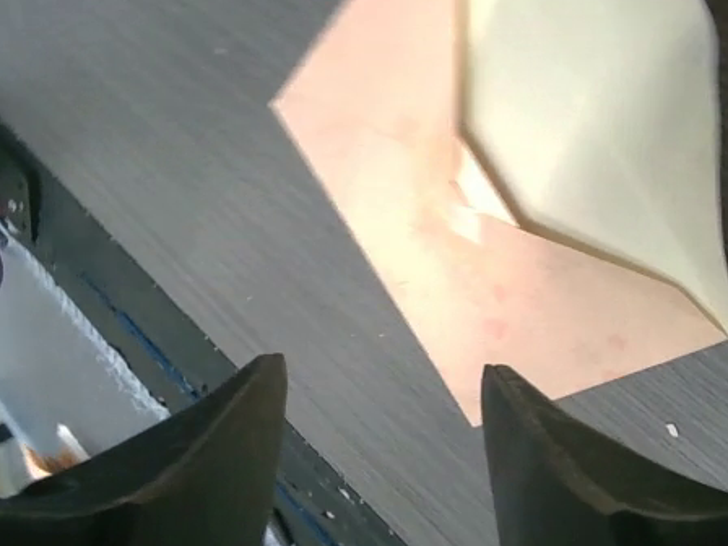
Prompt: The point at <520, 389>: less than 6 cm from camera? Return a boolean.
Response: false

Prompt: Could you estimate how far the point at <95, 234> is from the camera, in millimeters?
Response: 438 mm, roughly.

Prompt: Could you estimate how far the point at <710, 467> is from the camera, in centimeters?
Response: 19.6 cm.

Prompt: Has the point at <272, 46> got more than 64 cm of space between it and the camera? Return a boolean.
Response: false

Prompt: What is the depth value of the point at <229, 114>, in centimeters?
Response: I'd estimate 29.6 cm.

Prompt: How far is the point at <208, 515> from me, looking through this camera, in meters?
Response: I'd estimate 0.092 m.

